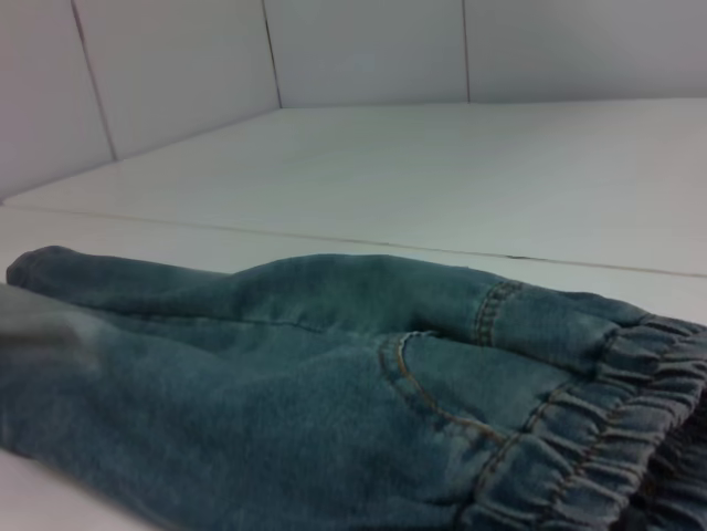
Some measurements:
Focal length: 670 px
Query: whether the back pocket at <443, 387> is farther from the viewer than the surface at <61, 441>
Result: No.
